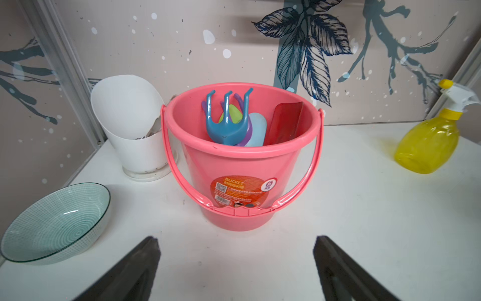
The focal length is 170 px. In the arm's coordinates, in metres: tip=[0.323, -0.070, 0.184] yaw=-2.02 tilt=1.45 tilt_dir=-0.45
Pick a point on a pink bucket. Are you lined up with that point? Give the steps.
Pink bucket: pixel (233, 172)
Where the gripper would land if lowered straight down: below the image
Offset right in the image ≈ -0.004 m
Offset up in the image ≈ 0.089 m
Image right, in the arm's axes = (cos(yaw), sin(yaw)) = (cos(-2.02), sin(-2.02)) = (-0.434, -0.901)
Image up, in the arm's axes = (-sin(yaw), cos(yaw)) = (0.901, -0.434)
Move = offset right * image right + offset up * image up = -0.004 * (-0.434, -0.901) + 0.089 * (0.901, -0.434) = (0.082, -0.035) m
Goal = tip + move = (0.323, -0.070) + (0.082, -0.035) = (0.405, -0.105) m
Length of the move = sqrt(0.082^2 + (-0.035)^2) = 0.089 m
Lined up (within 0.02 m)? 0.089 >= 0.02, so no
